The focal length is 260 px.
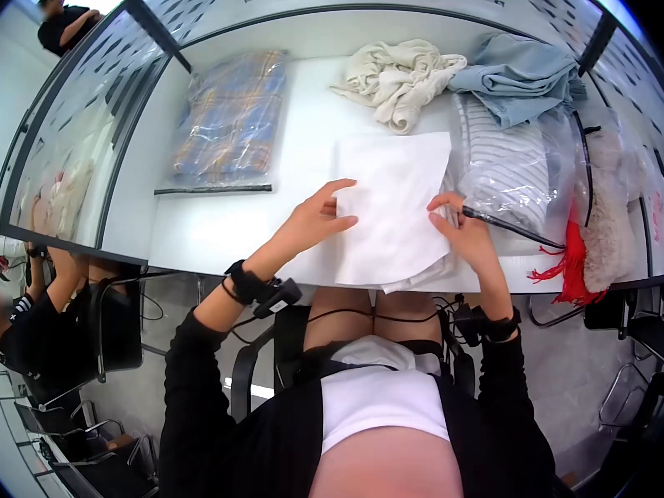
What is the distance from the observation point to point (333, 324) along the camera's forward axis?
55.0 centimetres

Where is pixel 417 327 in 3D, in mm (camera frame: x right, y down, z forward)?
(196, 178, 542)

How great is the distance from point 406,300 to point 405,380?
329mm

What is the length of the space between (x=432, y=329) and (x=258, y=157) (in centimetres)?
51.1

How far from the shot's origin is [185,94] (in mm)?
431

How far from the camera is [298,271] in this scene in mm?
404

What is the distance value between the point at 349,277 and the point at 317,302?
258 mm

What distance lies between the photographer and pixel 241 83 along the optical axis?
432mm

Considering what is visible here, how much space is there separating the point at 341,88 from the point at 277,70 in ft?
0.484

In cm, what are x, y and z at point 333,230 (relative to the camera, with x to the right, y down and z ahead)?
(0.3, -2.3, 32.4)

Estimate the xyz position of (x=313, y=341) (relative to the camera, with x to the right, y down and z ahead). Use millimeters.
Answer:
(-40, 208, 547)

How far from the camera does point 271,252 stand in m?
0.303

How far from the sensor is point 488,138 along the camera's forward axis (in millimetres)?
311

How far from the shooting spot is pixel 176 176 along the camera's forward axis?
0.426m

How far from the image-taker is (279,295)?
0.328 metres

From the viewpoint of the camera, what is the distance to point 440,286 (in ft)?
1.151
